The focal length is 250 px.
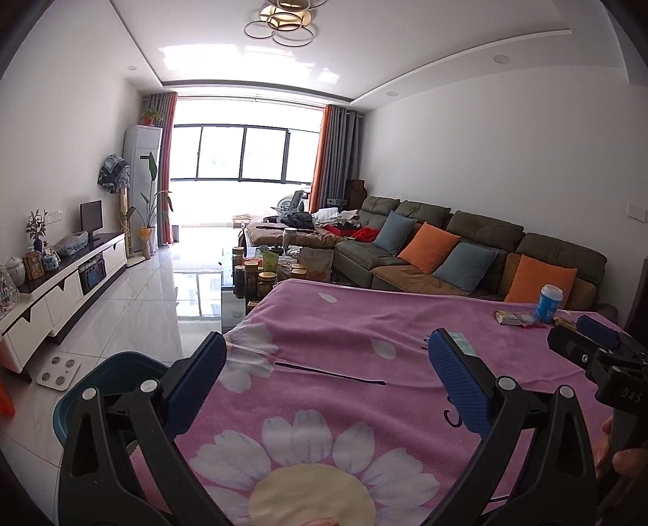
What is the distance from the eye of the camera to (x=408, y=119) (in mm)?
2468

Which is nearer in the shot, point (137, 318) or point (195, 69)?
point (137, 318)

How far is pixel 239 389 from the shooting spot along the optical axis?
0.188 meters

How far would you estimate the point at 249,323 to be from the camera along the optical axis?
0.960 ft

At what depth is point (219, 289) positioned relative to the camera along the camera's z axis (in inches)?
76.43

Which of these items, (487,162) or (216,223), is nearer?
(487,162)

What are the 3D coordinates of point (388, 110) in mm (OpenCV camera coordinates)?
(813, -1986, 2800)

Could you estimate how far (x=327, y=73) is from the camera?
2233mm

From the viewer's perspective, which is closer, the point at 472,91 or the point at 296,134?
the point at 472,91

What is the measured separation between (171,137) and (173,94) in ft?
2.130

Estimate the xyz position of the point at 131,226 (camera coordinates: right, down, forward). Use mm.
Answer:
(-2287, -393, 2225)

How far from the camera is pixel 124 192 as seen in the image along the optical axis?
6.456 feet

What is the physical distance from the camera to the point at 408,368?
0.243 m

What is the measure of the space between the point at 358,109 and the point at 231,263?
3.053 meters

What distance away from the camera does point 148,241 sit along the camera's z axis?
2.385 metres

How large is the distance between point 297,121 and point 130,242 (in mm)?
3340

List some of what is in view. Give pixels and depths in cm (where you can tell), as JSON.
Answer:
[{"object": "teal trash bin", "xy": [100, 376]}, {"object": "white scale", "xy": [59, 373]}, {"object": "thin black stick", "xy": [329, 373], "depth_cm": 22.9}, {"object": "white TV cabinet", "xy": [61, 291]}]

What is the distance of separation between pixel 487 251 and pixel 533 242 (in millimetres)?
337
